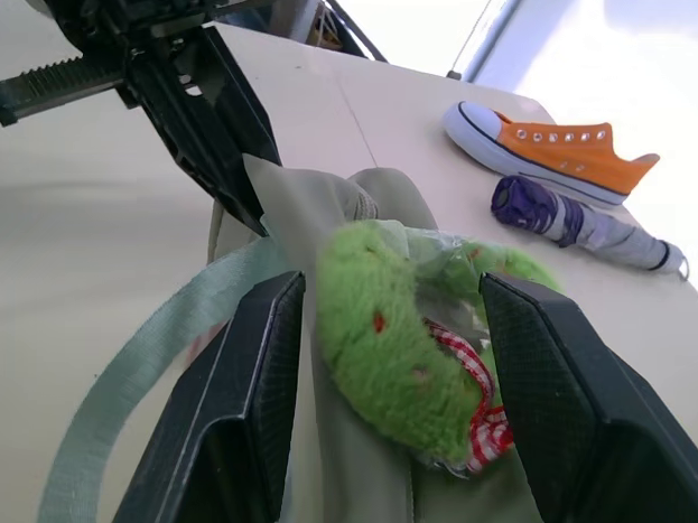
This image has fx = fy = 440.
For the spot at pixel (511,300) versus the spot at pixel (580,384), the deeper object is the spot at pixel (511,300).
Measured point to point, the spot at pixel (472,277) and the keychain at (387,352) are 35 mm apart.
The segment joining the spot at pixel (561,160) and the spot at pixel (511,300) has a length of 525 mm.
The spot at pixel (381,145) and the spot at pixel (163,317) are 412 mm apart.
The segment joining the spot at pixel (151,341) and the spot at pixel (580,384) has a length of 111 mm.
Of the two, the spot at pixel (561,160) and the keychain at (387,352), the farther is the spot at pixel (561,160).
From the look of it, the spot at pixel (381,145) is 502 mm from the camera.
